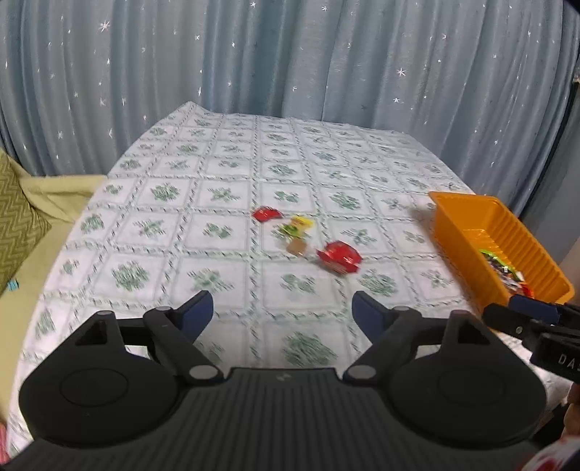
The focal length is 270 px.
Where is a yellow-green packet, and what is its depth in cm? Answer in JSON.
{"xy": [296, 228], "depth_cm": 37.3}
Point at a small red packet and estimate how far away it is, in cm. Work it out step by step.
Position in the image: (267, 214)
Edges: (252, 216), (278, 210)
Size in pixels = √((278 - 252)² + (216 - 210)²) = 27 px
Actual size ≈ 3.8 cm
Depth = focal length · actual size / size in pixels = 270 · 3.8 / 27 = 38.0 cm
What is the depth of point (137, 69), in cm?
64.6
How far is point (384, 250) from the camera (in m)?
0.366
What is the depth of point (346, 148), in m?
0.629
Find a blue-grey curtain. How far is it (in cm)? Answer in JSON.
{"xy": [290, 54], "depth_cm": 68.0}
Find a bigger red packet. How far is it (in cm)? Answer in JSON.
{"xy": [339, 256], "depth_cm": 30.3}
